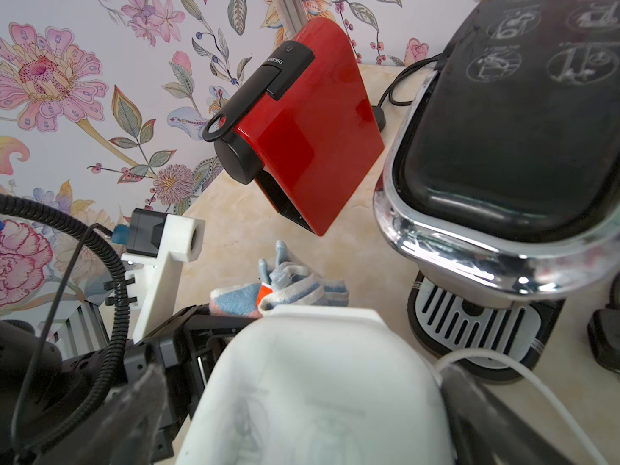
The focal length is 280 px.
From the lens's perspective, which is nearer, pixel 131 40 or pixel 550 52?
pixel 550 52

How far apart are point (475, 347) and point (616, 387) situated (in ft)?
0.33

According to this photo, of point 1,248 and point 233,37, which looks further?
point 233,37

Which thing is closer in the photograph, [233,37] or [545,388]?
[545,388]

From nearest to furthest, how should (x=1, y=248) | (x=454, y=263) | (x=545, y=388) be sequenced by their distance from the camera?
(x=454, y=263) → (x=545, y=388) → (x=1, y=248)

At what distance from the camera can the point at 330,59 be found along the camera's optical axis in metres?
0.33

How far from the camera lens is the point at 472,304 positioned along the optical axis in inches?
11.26

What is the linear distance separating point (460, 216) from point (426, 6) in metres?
0.50

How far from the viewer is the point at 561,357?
0.861 ft

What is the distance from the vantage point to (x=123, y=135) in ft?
1.71

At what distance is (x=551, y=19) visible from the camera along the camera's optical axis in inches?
5.29

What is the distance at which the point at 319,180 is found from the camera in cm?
38.3

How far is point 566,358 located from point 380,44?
1.838ft

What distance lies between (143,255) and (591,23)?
26.3 cm

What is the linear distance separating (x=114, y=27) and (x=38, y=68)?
0.13 m

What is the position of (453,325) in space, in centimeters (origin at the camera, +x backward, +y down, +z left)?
(-28.4, 8.4, -13.9)

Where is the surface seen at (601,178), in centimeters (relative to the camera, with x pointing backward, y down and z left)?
(-9.8, -1.7, -9.8)

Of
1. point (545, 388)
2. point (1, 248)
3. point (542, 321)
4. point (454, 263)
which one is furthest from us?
point (1, 248)

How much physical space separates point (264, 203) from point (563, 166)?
0.44 meters

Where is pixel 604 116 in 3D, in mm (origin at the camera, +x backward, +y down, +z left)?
(-104, -39, -106)

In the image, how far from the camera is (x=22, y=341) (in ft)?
0.52

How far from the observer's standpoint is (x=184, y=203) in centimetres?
65.1

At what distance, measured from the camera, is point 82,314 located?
548mm
